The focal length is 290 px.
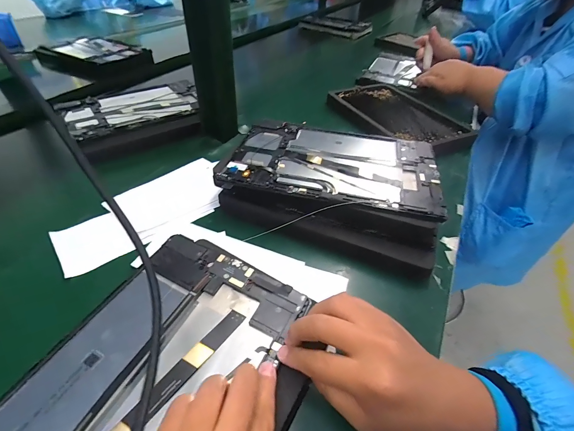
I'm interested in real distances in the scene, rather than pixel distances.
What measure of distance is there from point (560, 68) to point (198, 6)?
52.4cm

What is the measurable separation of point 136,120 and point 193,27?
0.616 feet

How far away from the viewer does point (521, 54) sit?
0.603 m

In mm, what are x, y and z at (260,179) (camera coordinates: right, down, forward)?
(-29, -39, 311)

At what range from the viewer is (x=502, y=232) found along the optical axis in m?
0.621

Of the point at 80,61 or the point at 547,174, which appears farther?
the point at 80,61

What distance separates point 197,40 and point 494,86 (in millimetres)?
503

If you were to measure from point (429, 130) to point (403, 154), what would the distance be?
18.0 cm

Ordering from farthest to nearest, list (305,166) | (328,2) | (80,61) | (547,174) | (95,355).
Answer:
1. (328,2)
2. (80,61)
3. (547,174)
4. (305,166)
5. (95,355)

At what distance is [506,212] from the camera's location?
1.999ft

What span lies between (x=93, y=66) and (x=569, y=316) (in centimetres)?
172.9

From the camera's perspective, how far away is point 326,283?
0.932 feet

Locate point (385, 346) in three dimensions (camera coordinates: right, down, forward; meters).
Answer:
(0.059, 0.079, 0.173)

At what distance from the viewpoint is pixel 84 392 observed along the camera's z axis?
188mm

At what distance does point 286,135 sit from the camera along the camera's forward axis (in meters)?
0.384

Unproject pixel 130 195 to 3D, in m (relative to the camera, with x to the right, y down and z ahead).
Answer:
(-0.190, -0.024, 0.348)

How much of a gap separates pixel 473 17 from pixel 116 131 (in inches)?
52.75

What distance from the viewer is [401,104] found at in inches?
22.18

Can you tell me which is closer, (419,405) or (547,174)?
(419,405)

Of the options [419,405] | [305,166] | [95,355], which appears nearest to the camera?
[419,405]

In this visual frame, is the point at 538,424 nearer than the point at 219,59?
Yes

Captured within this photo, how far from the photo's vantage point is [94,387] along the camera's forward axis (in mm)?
190

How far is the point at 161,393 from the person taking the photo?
7.43 inches
